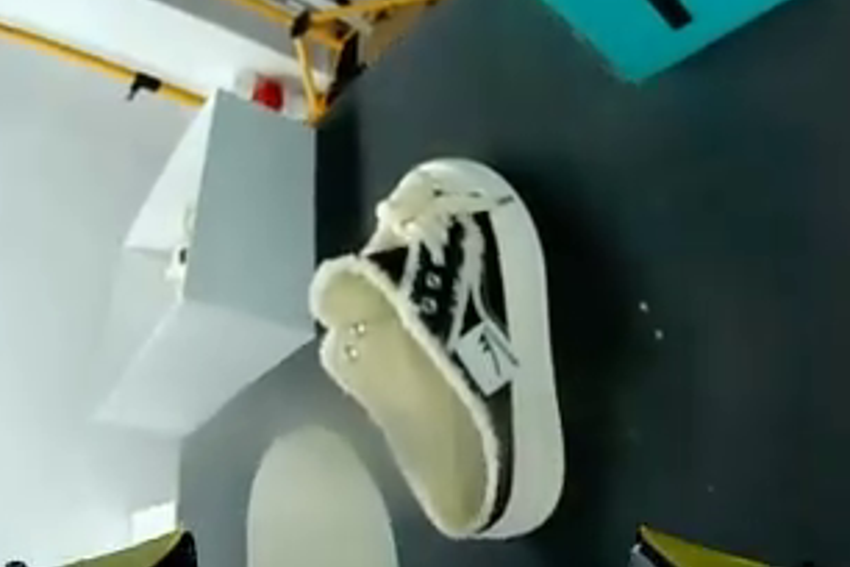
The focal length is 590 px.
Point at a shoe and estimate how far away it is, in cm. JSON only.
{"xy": [434, 318], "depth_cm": 30.1}
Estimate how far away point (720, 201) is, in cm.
27.4
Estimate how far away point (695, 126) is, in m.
0.29
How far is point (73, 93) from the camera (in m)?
1.73
